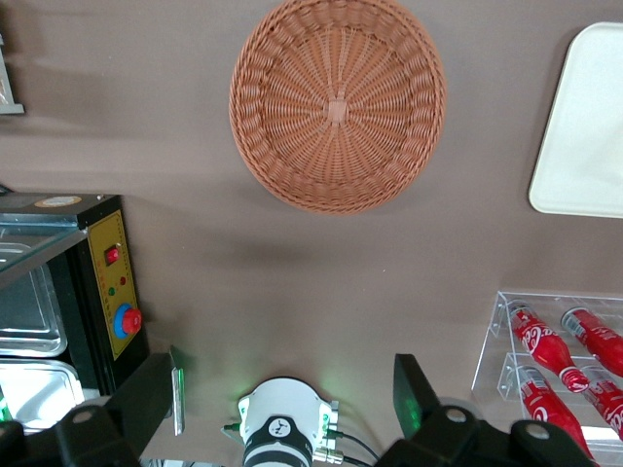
How far away from the viewer does the point at (x=34, y=166) sit? Give it in centimetres. 61.0 cm
Estimate how far from the lens the point at (x=520, y=318) is. Give it in centimetres. 62.0 cm
From where the camera is, is the point at (x=210, y=313) the more distant one compared to the point at (x=201, y=155)? yes
